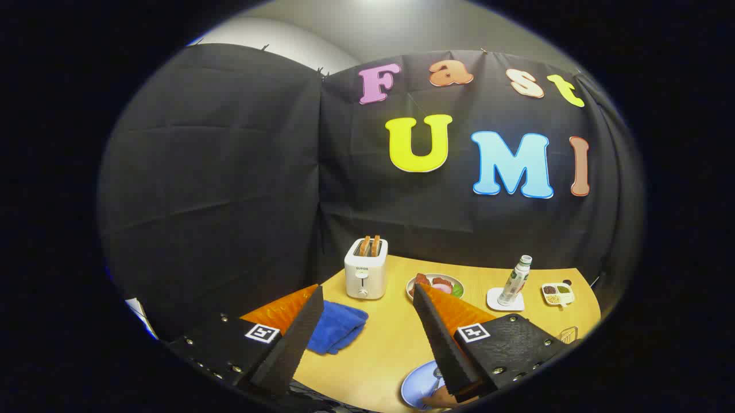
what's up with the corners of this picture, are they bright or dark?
the corners are black because the fisheye lens only fills a rounded area in the middle.

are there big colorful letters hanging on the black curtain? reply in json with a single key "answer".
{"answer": "yes"}

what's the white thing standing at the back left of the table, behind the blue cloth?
a toaster with bread in it

Which of these is closer to the viewer: the wooden table at (390, 338) or the white toaster at (366, 268)?
The wooden table.

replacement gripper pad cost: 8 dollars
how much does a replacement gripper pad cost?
8 dollars

Which one's nearer, the blue cloth at (336, 326) or the bottle at (514, 279)?
The blue cloth.

